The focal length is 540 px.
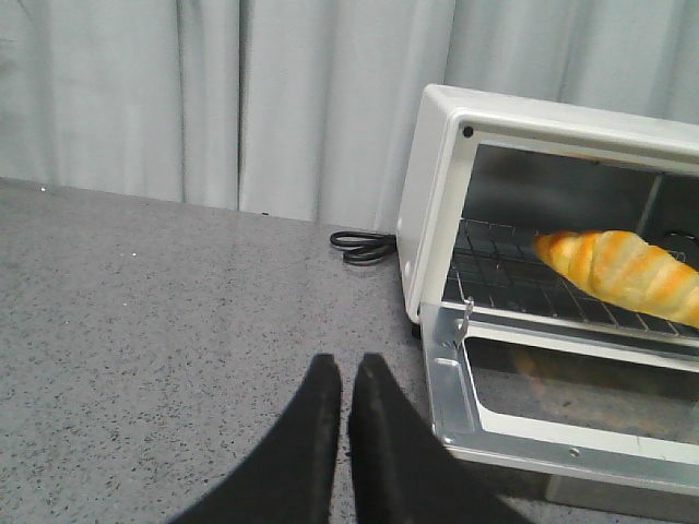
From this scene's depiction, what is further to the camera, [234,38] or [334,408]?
[234,38]

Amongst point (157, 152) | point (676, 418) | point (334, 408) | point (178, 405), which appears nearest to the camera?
point (334, 408)

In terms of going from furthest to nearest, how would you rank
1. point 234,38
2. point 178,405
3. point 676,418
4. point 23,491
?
point 234,38 → point 676,418 → point 178,405 → point 23,491

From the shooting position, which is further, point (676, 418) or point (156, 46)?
point (156, 46)

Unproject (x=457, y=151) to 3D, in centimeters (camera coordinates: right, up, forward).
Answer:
(8.0, 6.6, 40.1)

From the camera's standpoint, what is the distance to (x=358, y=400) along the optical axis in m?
0.094

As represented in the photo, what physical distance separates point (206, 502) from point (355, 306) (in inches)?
18.05

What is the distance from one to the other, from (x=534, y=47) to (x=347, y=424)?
2.156ft

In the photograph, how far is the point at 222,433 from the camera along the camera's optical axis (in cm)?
34.0

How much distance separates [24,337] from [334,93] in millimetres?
435

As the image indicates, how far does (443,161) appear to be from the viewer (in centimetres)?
40.4

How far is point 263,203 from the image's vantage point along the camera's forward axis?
71.8cm

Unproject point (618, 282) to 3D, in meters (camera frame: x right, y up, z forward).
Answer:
(0.203, -0.032, 0.410)

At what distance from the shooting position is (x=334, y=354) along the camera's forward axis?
438mm

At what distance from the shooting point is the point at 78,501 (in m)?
0.282

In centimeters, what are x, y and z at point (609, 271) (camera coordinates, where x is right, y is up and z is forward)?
(19.8, -2.4, 41.4)

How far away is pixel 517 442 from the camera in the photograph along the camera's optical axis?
1.046 ft

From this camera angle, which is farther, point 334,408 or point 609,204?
point 609,204

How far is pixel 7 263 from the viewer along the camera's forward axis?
1.647ft

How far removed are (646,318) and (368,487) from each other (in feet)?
1.480

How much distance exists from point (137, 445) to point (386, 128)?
48.3 cm

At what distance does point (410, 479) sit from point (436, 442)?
0.011 meters

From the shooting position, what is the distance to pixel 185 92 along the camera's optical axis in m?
0.674
